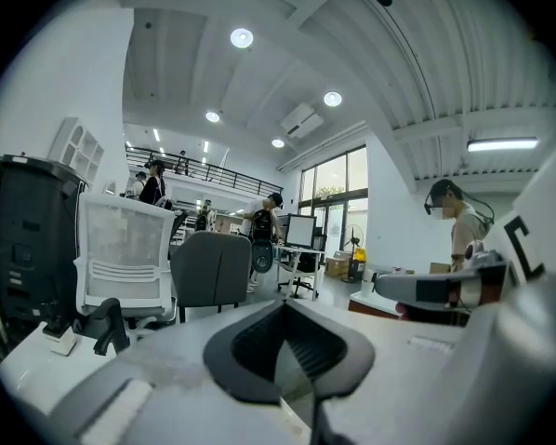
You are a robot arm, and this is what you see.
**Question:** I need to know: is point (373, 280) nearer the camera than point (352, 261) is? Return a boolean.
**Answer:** true

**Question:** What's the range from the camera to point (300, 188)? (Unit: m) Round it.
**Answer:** Approximately 6.1 m.

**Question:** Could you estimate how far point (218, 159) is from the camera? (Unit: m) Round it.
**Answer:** It's roughly 5.7 m from the lens.

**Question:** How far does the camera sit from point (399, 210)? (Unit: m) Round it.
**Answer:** Looks like 2.7 m.

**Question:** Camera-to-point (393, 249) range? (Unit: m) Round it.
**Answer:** 2.7 m or so.

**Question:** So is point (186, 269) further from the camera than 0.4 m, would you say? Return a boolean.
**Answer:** true

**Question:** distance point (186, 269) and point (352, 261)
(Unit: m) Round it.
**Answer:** About 3.7 m, straight-line.

